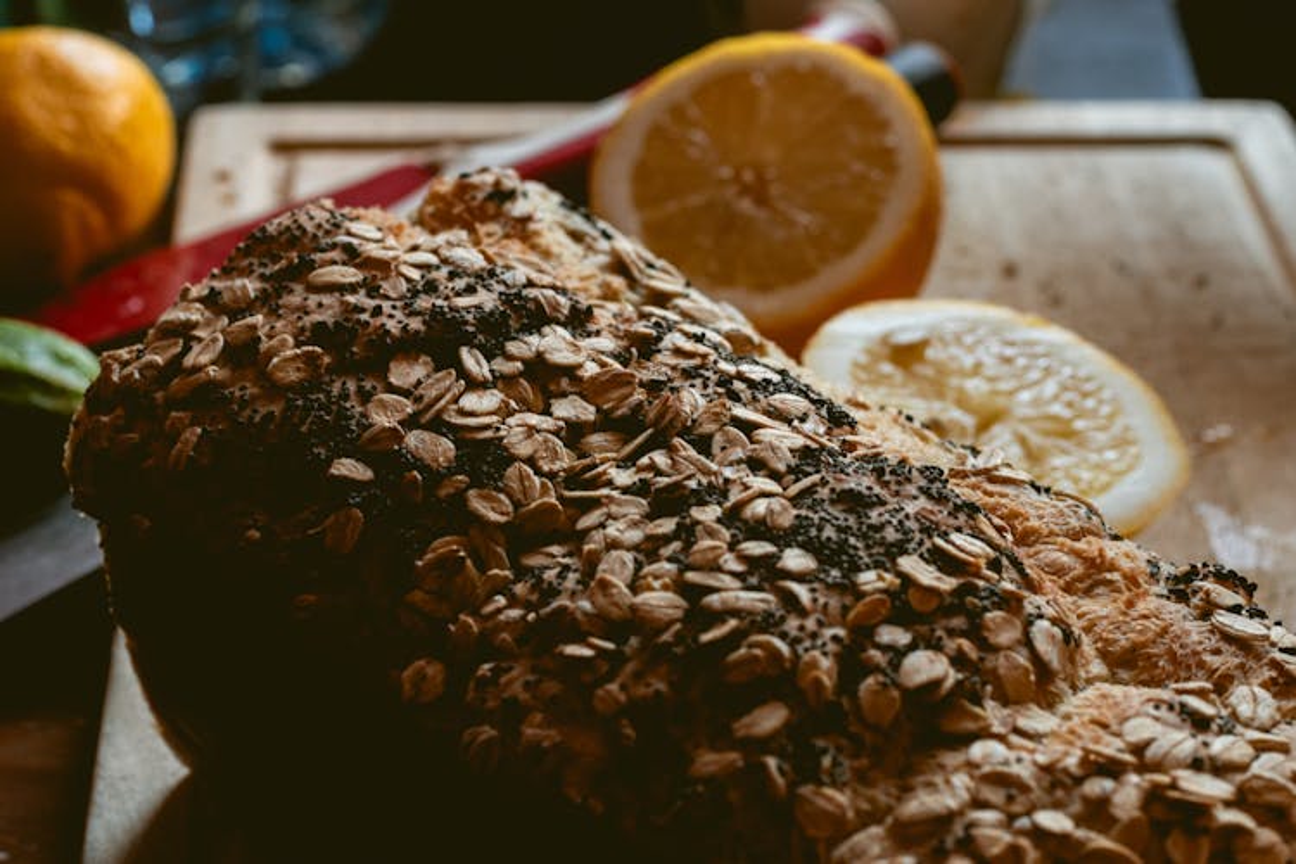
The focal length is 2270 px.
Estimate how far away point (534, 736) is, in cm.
28.1
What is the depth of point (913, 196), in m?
0.41
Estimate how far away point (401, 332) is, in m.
0.30
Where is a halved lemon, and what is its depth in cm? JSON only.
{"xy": [1013, 398], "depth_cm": 37.3}
